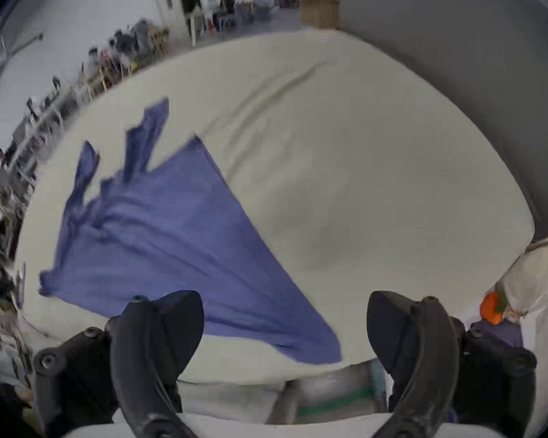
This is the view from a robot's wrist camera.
In this photo, of the spot at (158, 125) and the spot at (153, 173), the more distant one is the spot at (158, 125).
Between the spot at (271, 92) and the spot at (279, 146), the one that lies farther from the camera is the spot at (271, 92).
In the comparison between the spot at (125, 165) and the spot at (324, 63), the closer to the camera is the spot at (125, 165).
The estimated depth of the spot at (145, 59) from the camera is 105.6 in.
